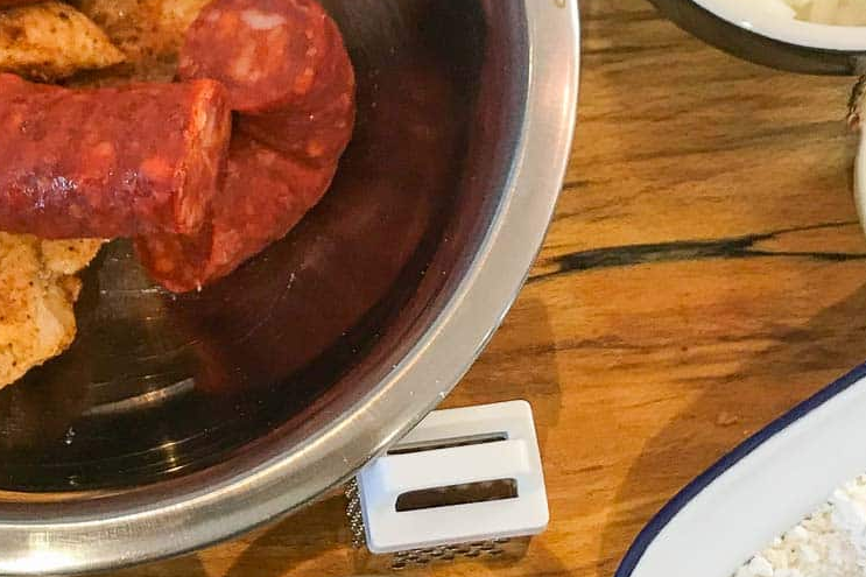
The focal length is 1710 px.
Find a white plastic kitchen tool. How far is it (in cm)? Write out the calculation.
Location: (455, 486)
Edges: (354, 532), (540, 450)
Apparent size = sqrt((540 - 354)^2 + (532 - 450)^2) = 203 px
Actual size: about 4.7 cm
Depth = focal length * actual size / apparent size = 1710 * 4.7 / 203 = 39.6 cm
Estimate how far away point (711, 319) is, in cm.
42.9
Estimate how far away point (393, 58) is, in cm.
38.8
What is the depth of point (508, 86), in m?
0.346
